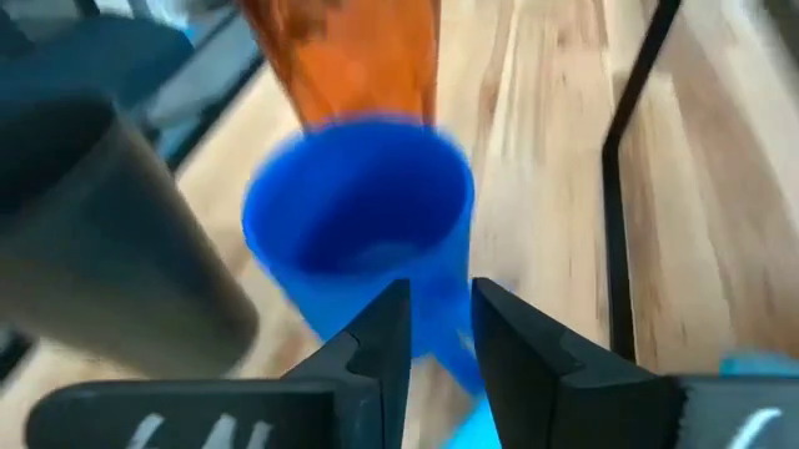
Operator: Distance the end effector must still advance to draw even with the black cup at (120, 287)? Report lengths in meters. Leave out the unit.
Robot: 0.024
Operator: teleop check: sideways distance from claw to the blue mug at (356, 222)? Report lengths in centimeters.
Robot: 3.8 to the left
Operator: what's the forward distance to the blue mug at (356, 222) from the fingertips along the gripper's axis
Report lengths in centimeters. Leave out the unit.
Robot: 10.6
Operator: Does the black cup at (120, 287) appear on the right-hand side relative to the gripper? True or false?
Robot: False
